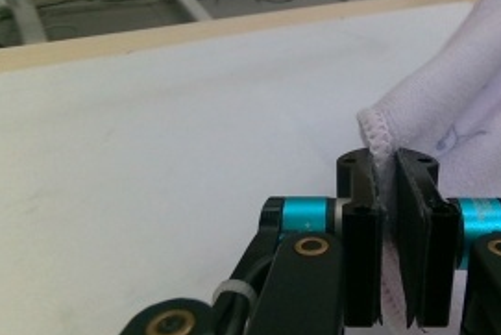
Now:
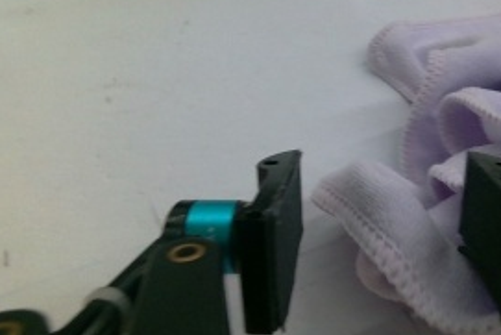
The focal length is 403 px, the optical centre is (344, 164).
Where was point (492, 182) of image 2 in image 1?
on the gripper
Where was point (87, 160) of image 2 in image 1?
[6, 267]
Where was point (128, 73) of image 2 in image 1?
[52, 183]
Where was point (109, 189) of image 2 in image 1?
[24, 291]
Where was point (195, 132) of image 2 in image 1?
[108, 231]
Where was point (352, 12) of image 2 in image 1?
[260, 106]
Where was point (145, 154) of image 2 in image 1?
[60, 256]
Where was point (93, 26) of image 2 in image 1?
[24, 145]
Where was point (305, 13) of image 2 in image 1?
[218, 112]
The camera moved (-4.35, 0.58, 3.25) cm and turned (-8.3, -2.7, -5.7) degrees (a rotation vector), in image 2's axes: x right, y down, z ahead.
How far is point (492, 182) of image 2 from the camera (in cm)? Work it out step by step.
Match in image 1: it moves with the camera, so can't triangulate
Depth ≈ 8.7 cm
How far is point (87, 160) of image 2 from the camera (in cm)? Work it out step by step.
Match in image 1: (6, 267)
Lens distortion: small
Without the rotation = (6, 267) rotated by (8.3, 2.7, 5.7) degrees = (38, 173)
Shift in x = 38 - 87 = -49 px
Pixels from centre = 38 - 344 = -306 px
Depth = (focal length × move right - pixels from centre × move ahead) / shift = (403 × (-4.35) - (-306) × 3.25) / (-49) = (-1753.05 - (-994.5)) / (-49) = -758.55 / (-49) = 15.5 cm
